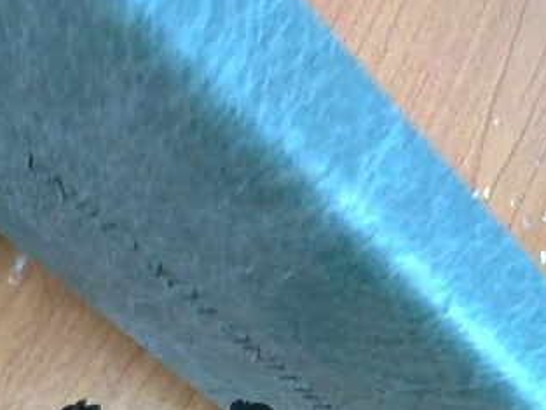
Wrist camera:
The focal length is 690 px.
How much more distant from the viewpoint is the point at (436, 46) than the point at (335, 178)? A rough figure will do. 15 centimetres
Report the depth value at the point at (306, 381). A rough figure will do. 10 centimetres
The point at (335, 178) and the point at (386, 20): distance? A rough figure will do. 15 centimetres
